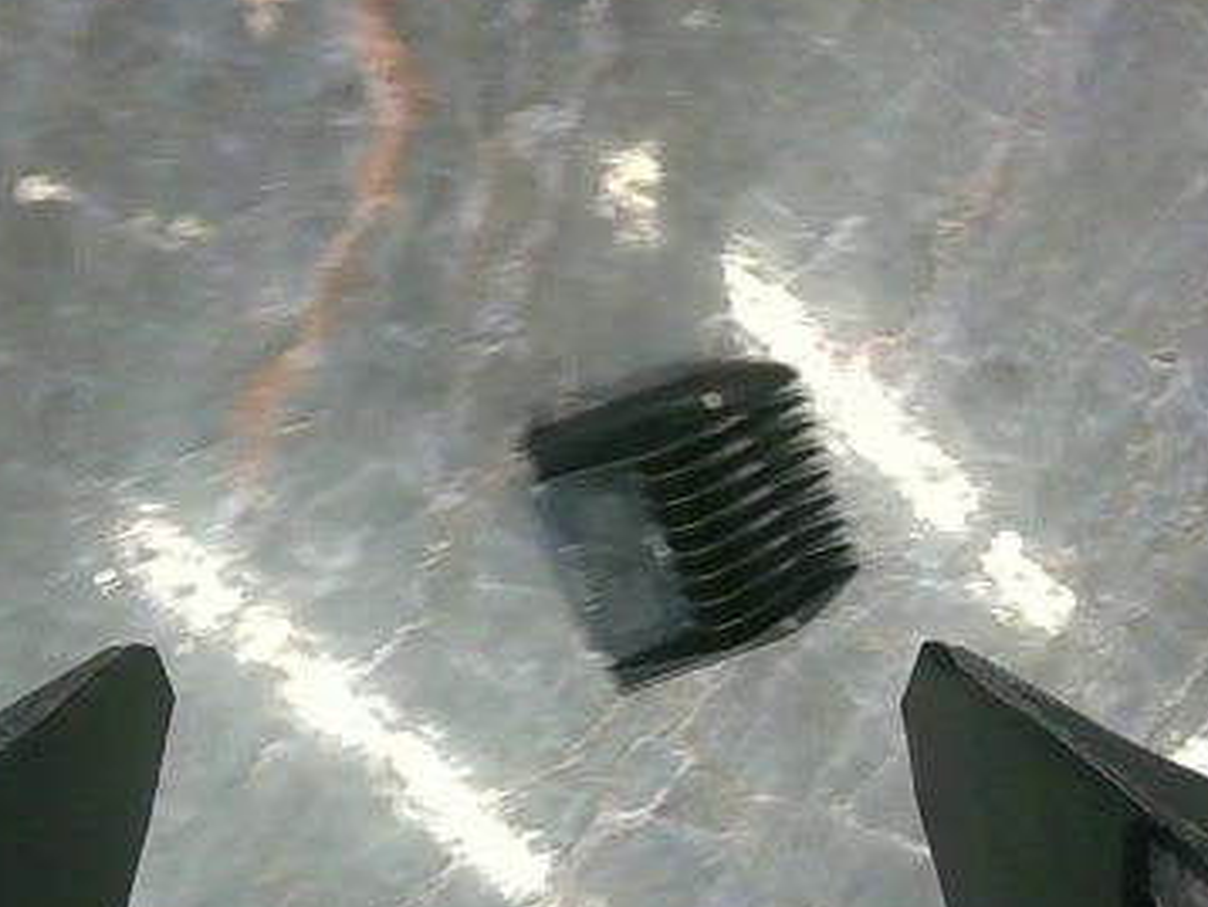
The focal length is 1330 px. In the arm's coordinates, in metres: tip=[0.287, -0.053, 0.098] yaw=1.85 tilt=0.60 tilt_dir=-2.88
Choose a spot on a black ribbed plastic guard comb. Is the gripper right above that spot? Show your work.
Black ribbed plastic guard comb: at (688, 516)
Going straight down, the gripper lands at: (532, 486)
Offset right in the image ≈ 0.027 m
Offset up in the image ≈ -0.004 m
Image right, in the arm's axes = (cos(yaw), sin(yaw)) = (cos(1.85), sin(1.85)) = (-0.276, 0.961)
Image up, in the arm's axes = (-sin(yaw), cos(yaw)) = (-0.961, -0.276)
Move = offset right * image right + offset up * image up = 0.027 * (-0.276, 0.961) + (-0.004) * (-0.961, -0.276) = (-0.004, 0.027) m
Goal = tip + move = (0.287, -0.053) + (-0.004, 0.027) = (0.283, -0.026) m
Distance to move = sqrt((-0.004)^2 + 0.027^2) = 0.027 m
Lined up (within 0.02 m)? 0.027 >= 0.02, so no
